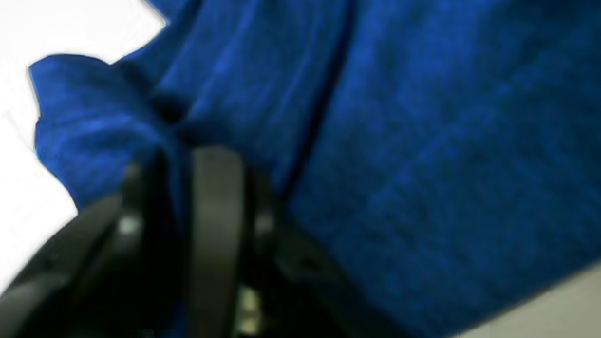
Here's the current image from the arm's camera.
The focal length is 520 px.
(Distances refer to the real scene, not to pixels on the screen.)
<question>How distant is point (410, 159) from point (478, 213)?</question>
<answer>About 21 millimeters</answer>
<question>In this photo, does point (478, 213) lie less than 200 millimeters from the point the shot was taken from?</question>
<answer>Yes</answer>
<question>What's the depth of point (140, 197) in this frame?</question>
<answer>About 95 millimeters</answer>
